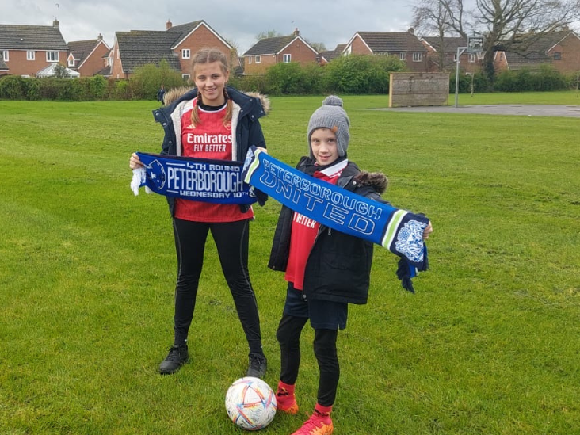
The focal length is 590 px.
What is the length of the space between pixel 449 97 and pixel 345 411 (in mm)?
46477

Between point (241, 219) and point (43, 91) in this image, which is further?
point (43, 91)

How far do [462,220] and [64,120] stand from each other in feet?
64.9

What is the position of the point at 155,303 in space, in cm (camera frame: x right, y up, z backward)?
(-127, -81, -559)

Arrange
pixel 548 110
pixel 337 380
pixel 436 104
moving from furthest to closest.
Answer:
1. pixel 436 104
2. pixel 548 110
3. pixel 337 380

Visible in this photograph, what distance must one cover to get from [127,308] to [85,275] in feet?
3.80

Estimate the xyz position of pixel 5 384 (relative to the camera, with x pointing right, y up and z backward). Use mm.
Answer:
(-1970, -1156, -4093)

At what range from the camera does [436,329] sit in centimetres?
506

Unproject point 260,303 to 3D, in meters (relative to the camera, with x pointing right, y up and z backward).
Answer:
(-0.28, -0.81, -5.58)

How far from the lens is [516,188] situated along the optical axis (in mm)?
10711

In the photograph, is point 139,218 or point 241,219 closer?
point 241,219

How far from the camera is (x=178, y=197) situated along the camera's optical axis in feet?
13.3

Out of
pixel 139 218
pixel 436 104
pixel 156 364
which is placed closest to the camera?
pixel 156 364

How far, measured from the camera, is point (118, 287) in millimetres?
5985

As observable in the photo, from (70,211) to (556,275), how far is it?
6969 millimetres

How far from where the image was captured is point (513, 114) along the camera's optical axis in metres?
27.3

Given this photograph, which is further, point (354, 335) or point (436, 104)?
point (436, 104)

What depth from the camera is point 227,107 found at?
12.9ft

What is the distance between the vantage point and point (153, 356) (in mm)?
4545

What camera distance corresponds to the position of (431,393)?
404 cm

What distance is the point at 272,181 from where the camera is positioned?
370cm

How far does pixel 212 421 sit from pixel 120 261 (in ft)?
11.6

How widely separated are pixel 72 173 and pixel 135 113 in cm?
1746
